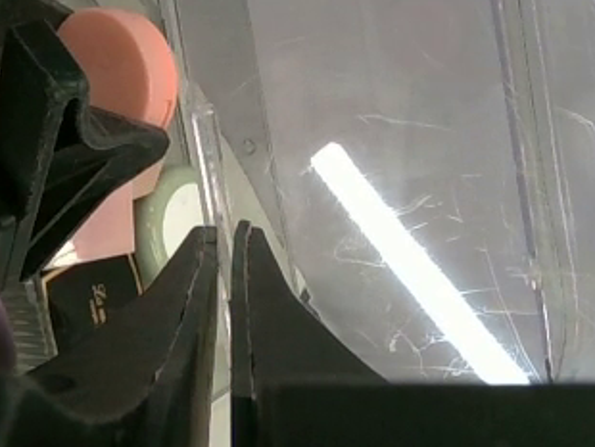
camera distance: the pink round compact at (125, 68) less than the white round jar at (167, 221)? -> Yes.
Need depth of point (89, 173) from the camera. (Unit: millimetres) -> 242 mm.
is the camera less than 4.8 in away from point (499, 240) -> No.
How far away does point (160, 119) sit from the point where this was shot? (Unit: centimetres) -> 26.8 cm.
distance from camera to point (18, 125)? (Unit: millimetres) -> 176 mm.
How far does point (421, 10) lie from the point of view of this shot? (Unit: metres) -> 0.254 m.
